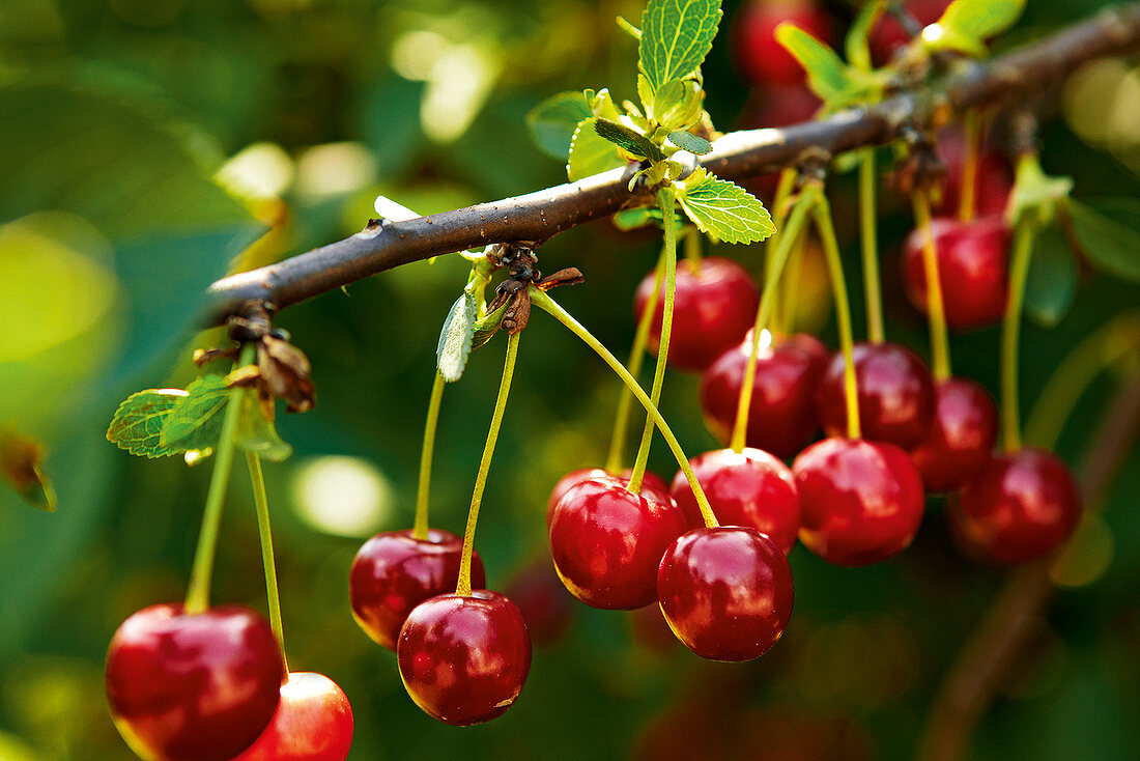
[request] What is the length of the red cherry near (403, 578) at its widest or tallest, whichever is longer, in cm?
[reply] 1.9 centimeters.
[request] To grasp the dark red cherry near (725, 592), what opening width is needed, in cm?
[reply] 1.9 centimeters.
[request] The cherry stem near (665, 330) — how long is it?
(A) 2.0 centimeters (B) 4.4 centimeters (C) 0.9 centimeters
[reply] B
